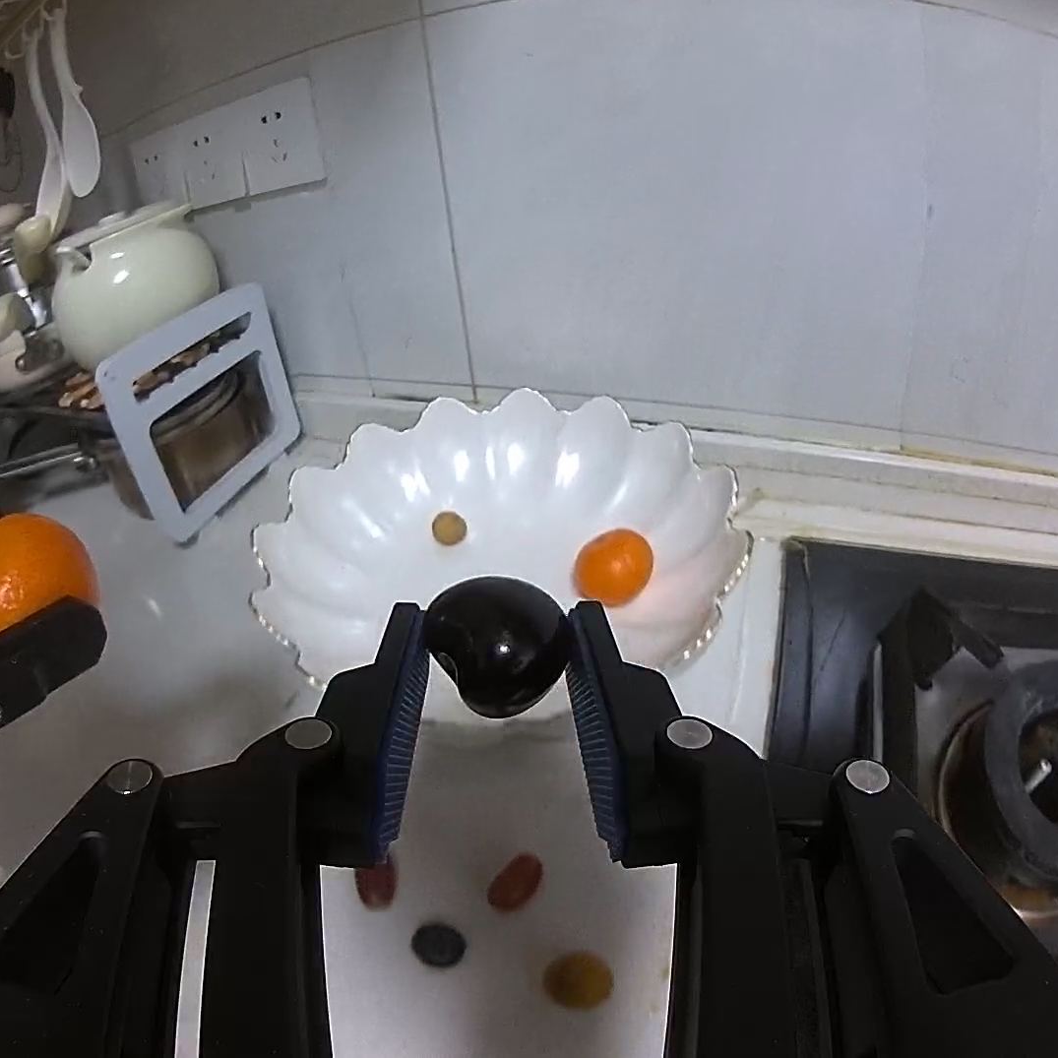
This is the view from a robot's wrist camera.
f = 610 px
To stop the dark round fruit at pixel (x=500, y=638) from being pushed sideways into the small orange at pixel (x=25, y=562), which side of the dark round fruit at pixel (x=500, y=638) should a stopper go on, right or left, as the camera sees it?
Left

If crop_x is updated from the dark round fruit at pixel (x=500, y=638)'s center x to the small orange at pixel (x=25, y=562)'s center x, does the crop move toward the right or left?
Left

